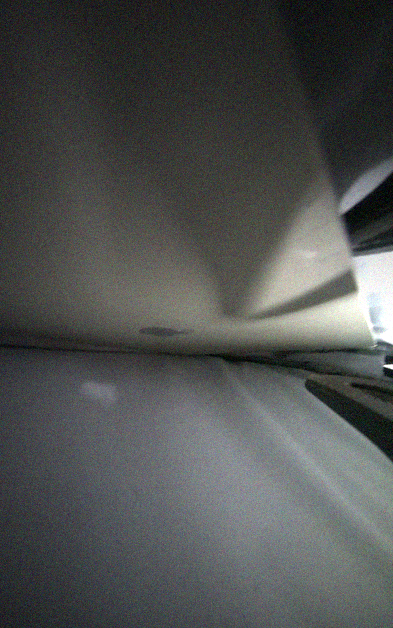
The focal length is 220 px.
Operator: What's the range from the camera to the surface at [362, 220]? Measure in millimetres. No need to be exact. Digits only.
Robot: 65
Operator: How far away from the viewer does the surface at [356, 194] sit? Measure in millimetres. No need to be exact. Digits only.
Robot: 78
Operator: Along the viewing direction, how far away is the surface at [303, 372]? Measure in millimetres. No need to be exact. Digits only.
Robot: 205
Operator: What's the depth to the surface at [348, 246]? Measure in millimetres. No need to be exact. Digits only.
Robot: 81
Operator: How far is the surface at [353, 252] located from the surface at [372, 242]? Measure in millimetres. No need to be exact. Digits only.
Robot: 8
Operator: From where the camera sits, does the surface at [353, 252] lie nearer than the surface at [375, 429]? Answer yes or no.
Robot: no
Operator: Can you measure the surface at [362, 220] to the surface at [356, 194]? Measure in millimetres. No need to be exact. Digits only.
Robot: 22
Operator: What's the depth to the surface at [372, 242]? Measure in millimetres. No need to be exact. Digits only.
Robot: 80
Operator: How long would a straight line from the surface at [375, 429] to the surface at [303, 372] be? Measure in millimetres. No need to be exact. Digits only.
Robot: 153
